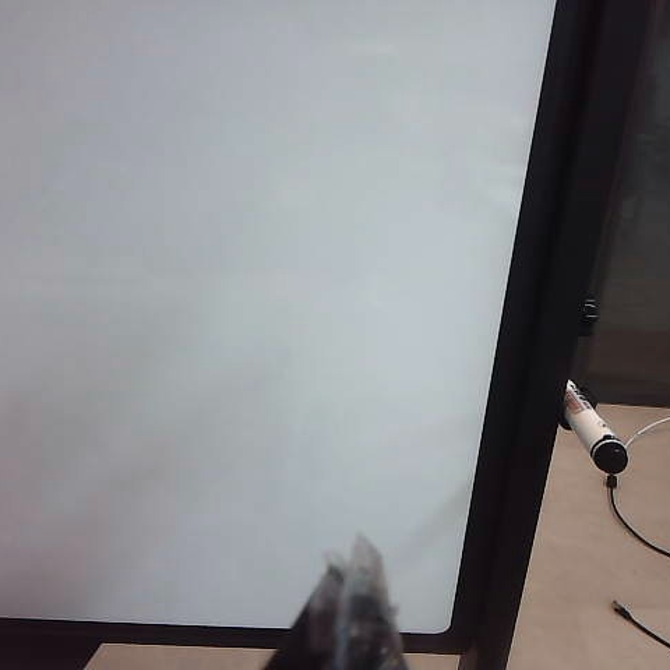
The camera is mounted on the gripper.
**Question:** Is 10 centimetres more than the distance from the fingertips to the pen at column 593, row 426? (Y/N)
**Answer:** N

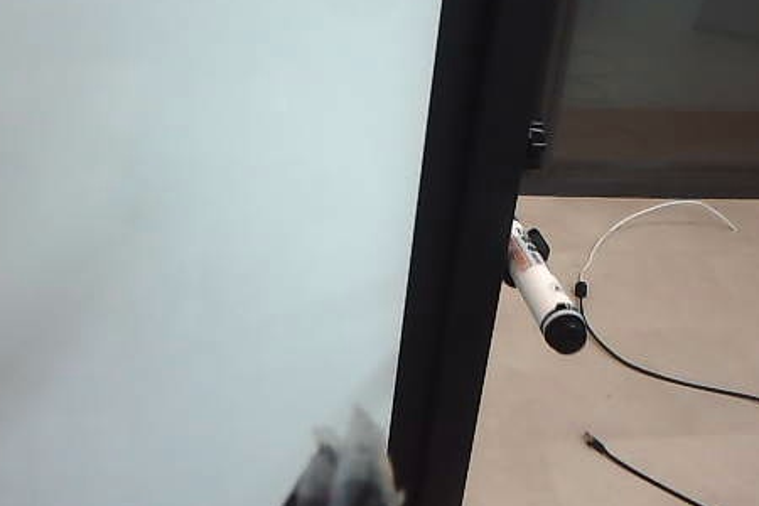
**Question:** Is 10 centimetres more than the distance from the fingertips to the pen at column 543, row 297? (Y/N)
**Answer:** N

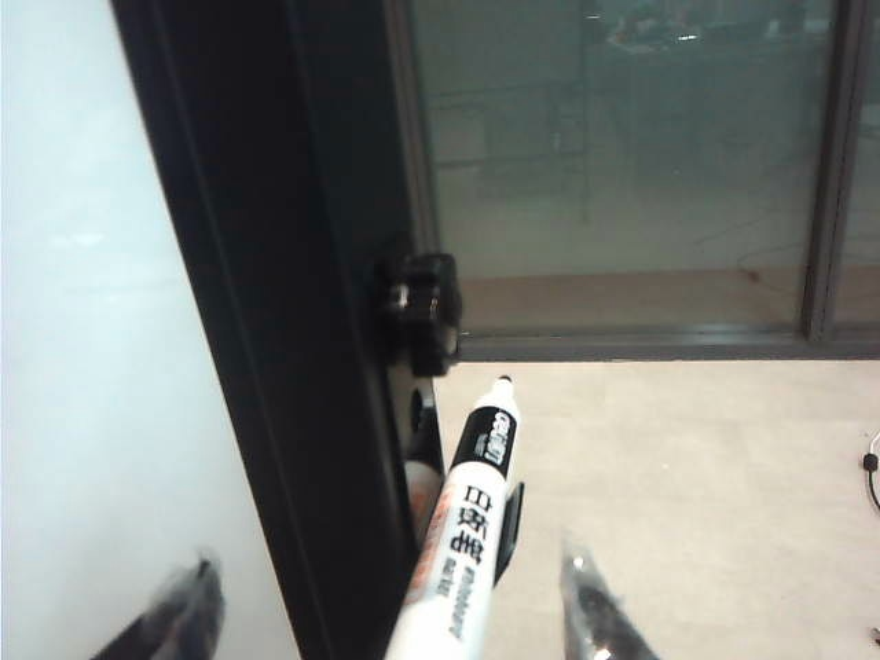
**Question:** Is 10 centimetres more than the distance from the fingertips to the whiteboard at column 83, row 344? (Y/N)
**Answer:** Y

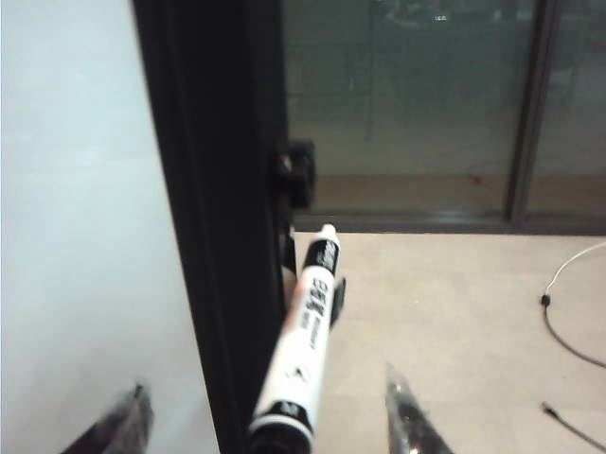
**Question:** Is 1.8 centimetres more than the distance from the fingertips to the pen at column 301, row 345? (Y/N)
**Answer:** N

